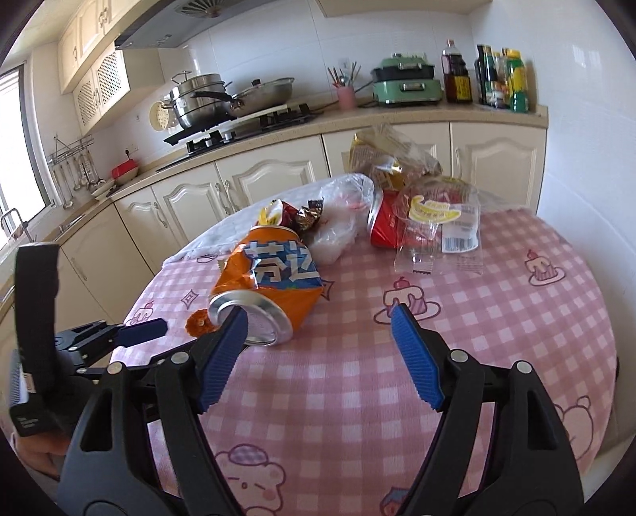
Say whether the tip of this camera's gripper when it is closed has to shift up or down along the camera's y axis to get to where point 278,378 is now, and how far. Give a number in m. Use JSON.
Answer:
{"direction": "down", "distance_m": 0.060}

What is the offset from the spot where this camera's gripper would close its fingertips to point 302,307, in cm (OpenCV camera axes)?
(-1.5, 1.4, 6.4)

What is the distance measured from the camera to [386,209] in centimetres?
22.7

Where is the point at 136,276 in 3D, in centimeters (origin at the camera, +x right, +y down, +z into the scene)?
(-108.2, 18.6, 115.3)

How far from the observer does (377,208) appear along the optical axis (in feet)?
0.745

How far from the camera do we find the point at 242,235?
1.126 ft

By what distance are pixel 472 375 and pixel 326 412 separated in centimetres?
10.3

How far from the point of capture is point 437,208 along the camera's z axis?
20.1cm

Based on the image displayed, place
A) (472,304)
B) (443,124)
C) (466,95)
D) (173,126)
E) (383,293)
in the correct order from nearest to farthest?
(472,304) < (383,293) < (443,124) < (466,95) < (173,126)

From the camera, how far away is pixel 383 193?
0.235m

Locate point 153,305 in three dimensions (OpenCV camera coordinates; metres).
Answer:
(-0.212, 0.077, 0.254)

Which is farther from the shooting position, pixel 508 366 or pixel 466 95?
pixel 466 95

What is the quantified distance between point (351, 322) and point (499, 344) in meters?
0.118

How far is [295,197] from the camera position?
42.2 centimetres

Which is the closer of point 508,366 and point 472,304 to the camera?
point 508,366

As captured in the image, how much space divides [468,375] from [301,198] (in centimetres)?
37.7

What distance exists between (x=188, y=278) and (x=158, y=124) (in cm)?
157.3

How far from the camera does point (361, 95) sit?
103.5 centimetres

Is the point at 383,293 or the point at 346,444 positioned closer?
the point at 346,444

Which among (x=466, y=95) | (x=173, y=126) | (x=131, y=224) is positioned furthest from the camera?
(x=173, y=126)

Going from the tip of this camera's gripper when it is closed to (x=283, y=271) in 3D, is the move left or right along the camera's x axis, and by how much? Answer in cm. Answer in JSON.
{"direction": "left", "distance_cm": 3.1}

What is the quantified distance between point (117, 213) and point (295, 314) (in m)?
1.423

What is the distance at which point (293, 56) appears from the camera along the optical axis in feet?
3.185

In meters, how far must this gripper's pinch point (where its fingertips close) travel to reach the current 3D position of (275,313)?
0.042

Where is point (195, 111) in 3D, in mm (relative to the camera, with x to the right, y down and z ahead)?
(-571, -616, 907)

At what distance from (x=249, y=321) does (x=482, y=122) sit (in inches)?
31.85

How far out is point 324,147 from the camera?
2.353 ft
